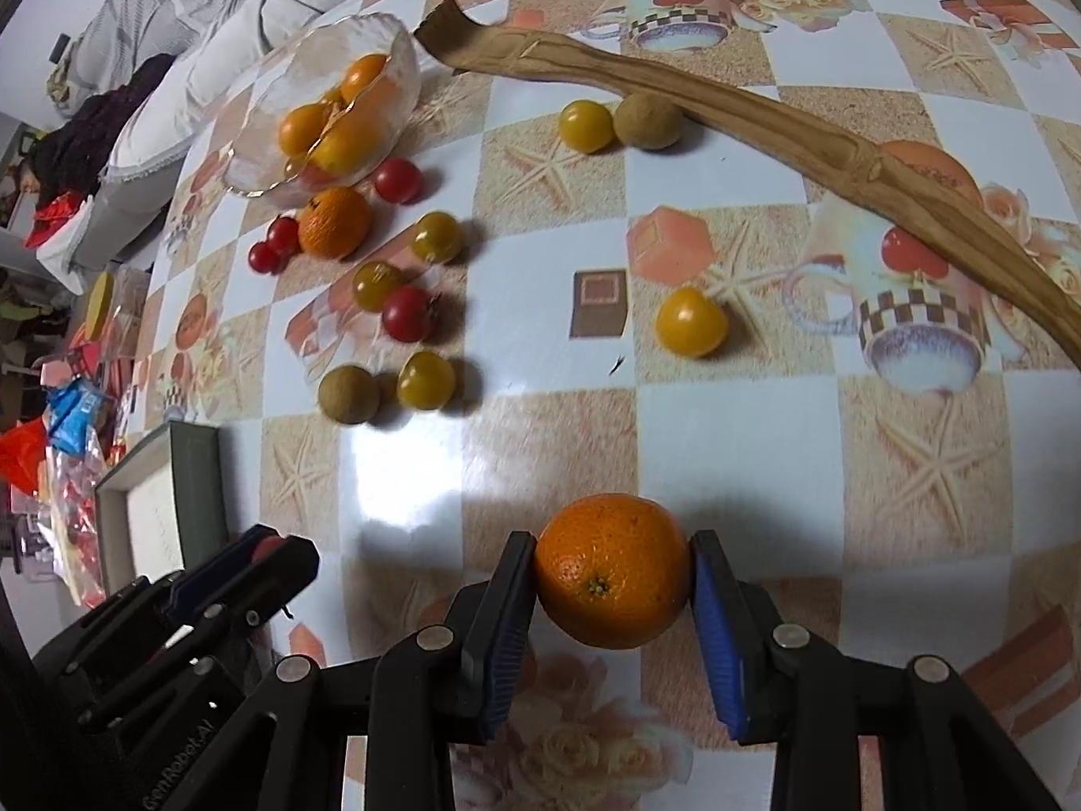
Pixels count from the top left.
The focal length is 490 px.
If this scene were split into depth-ordered layers for compositing, would the layer for the worktop @ [781, 437] sit below the layer for the orange @ [613, 568]?
A) no B) yes
Answer:
B) yes
If the orange @ [613, 568] were nudged slightly to the left from the camera's view, would the orange @ [613, 568] and the worktop @ [781, 437] end up closer together or further apart?
A) further apart B) closer together
Answer:
A) further apart
For someone behind the camera facing the same way, is the worktop @ [781, 437] on their left-hand side?
A) yes B) no
Answer:
B) no
